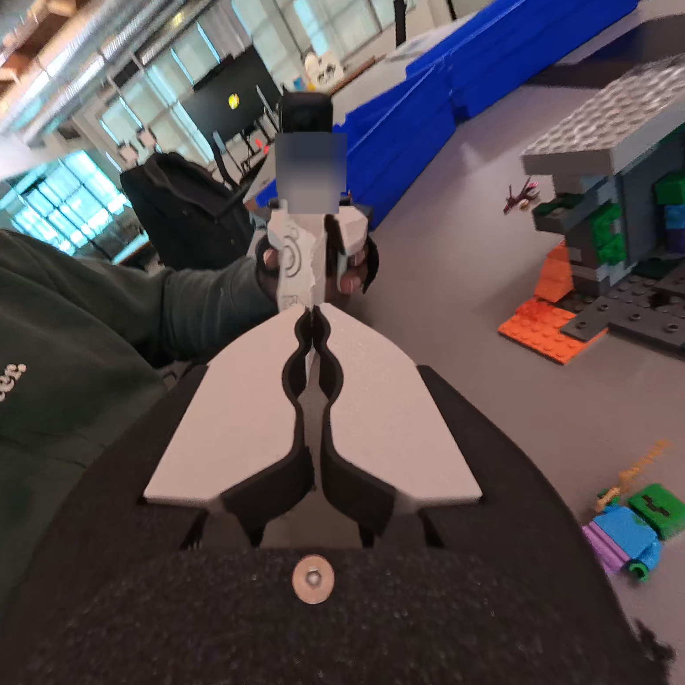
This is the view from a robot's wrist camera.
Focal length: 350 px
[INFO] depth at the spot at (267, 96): 185 inches.
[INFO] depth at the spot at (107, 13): 148 inches.
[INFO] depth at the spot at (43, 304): 13 inches.
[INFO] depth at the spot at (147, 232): 51 inches.
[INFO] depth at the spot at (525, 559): 2 inches.
